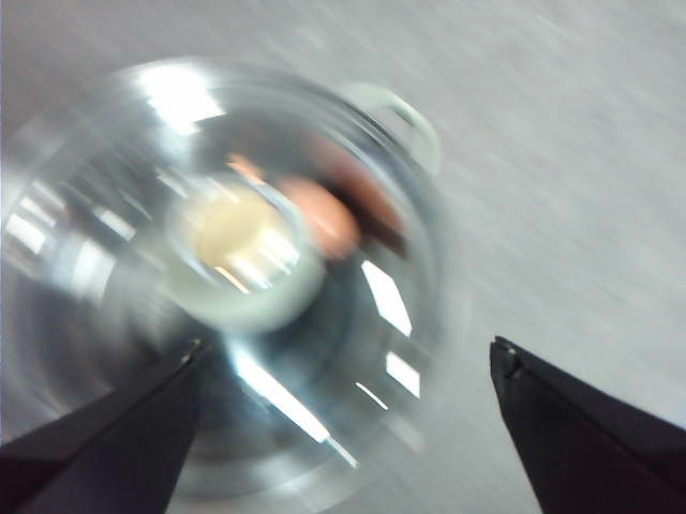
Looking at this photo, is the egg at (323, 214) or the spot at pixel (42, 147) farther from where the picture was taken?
egg at (323, 214)
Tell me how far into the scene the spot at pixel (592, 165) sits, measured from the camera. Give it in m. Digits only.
0.479
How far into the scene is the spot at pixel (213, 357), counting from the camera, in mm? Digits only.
317
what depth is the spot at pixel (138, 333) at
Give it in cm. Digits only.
31.1
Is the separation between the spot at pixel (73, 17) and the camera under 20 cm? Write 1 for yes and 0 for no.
0
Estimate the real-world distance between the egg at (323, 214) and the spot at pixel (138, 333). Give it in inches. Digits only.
5.5
